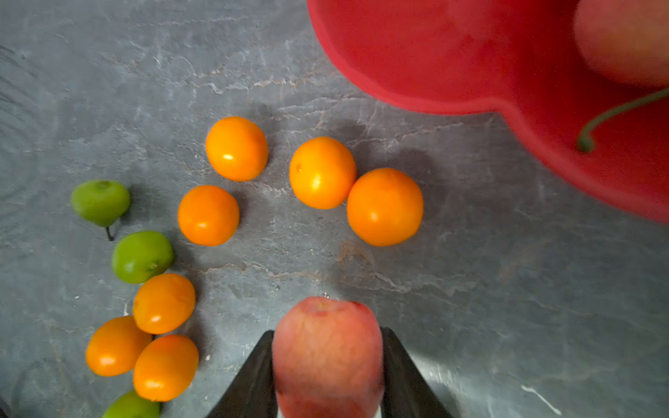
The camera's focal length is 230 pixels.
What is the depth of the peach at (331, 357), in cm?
7.3
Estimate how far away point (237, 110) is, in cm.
15.2
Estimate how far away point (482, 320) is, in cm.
10.8
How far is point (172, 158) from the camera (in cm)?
16.8
